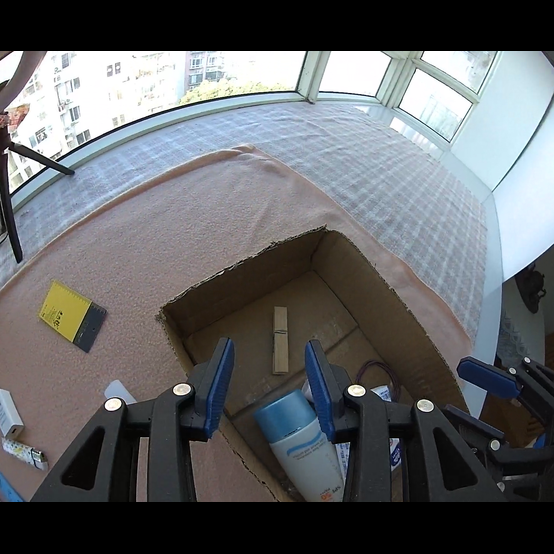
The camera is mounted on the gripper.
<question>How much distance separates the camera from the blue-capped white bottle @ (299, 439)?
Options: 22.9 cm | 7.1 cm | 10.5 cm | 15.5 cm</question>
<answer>15.5 cm</answer>
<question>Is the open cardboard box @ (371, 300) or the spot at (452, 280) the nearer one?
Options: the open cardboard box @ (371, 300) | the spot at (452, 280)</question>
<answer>the open cardboard box @ (371, 300)</answer>
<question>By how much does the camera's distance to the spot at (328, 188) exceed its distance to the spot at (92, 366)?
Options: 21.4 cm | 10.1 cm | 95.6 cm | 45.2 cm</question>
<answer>21.4 cm</answer>
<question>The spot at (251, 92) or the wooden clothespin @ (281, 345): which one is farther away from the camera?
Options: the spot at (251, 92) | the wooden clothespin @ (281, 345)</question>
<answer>the spot at (251, 92)</answer>
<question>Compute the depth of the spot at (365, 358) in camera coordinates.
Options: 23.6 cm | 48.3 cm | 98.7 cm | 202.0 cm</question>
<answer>23.6 cm</answer>
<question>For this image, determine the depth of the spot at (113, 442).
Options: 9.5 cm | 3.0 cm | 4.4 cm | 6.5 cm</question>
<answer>4.4 cm</answer>
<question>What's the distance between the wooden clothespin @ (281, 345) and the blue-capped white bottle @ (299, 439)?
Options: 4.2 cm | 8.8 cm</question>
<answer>8.8 cm</answer>
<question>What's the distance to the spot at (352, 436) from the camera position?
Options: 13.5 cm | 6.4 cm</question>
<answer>6.4 cm</answer>
